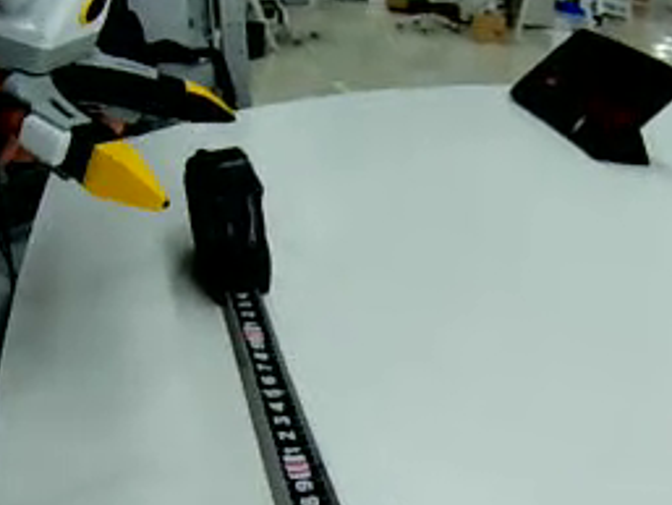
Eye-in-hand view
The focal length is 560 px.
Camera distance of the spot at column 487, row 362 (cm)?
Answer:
29.7 centimeters
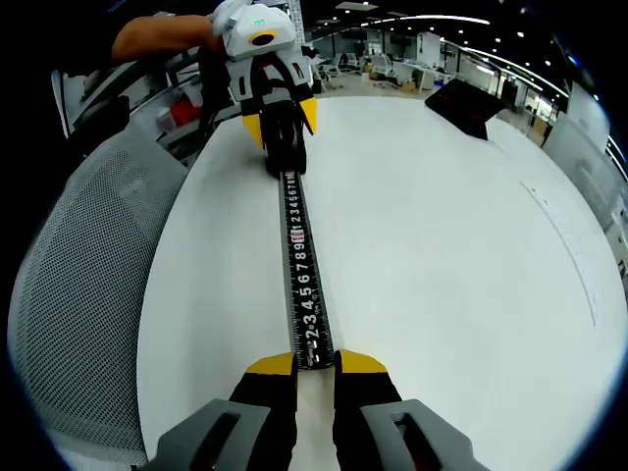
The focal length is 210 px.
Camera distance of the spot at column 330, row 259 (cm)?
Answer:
17.3 centimeters
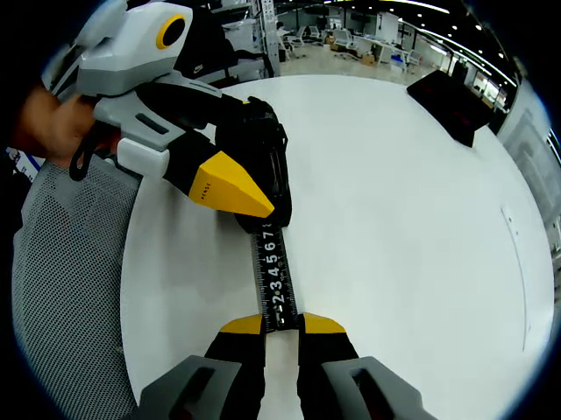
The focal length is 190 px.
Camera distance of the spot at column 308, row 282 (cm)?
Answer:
13.9 centimeters
